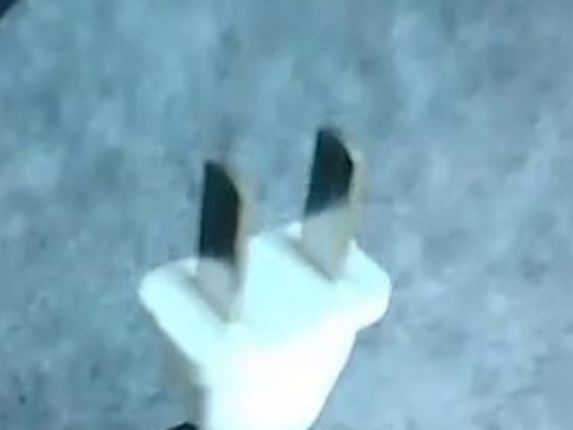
- In the actual world, pixel 527,179 is how far from pixel 184,32? Tell me briefly.
- Approximately 0.053 m.
- camera to pixel 184,32 distance pls
Answer in a sentence.
- The depth is 0.135 m.
- Pixel 43,294 is how far from the camera? Answer in a sentence.
- It's roughly 0.152 m from the lens.
- Pixel 527,179 is less than 0.061 m from camera, true?
- no
- How distant is pixel 111,86 from pixel 43,294? Tell me briefly.
- 0.036 m
- how far pixel 299,103 from pixel 548,401
Tell me briefly.
- ~0.064 m
- Can you tell how far pixel 299,103 is from the camera? Answer in a sentence.
- It's about 0.138 m away.
